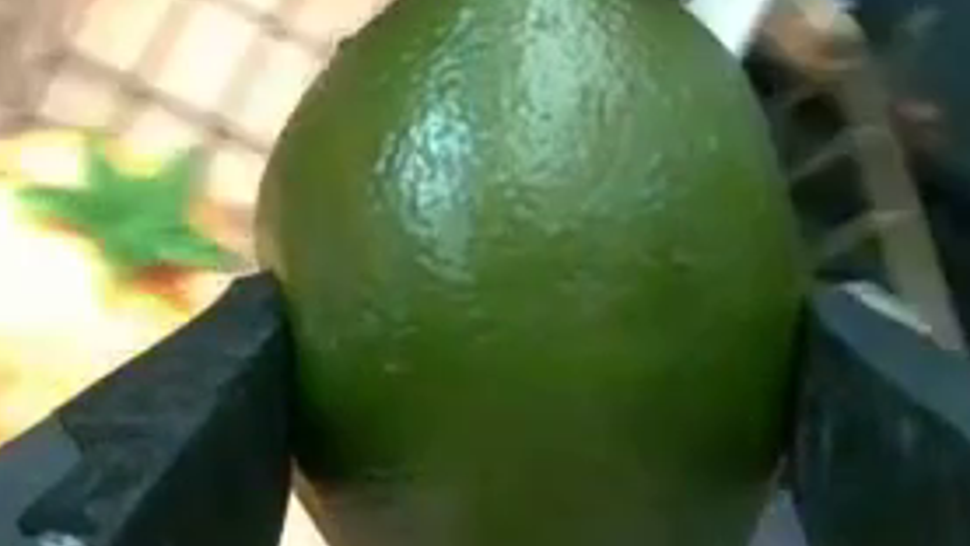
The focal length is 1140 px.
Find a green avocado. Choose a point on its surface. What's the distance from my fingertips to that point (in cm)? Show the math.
Where the fingertips would meet: pixel (528, 349), depth ≈ 11.0 cm
Green avocado: pixel (534, 243), depth ≈ 8.8 cm
Forward = object depth - fingertip depth = 8.8 - 11.0 = -2.2 cm
Right of the fingertips ≈ -0.2 cm
Down from the fingertips ≈ -1.2 cm
Straight-line distance = √(forward² + right² + down²) = √((-2.2)² + (-0.2)² + (-1.2)²) = 2.5 cm
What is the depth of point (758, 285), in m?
0.09
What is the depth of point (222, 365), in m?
0.09
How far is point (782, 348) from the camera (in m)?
0.10
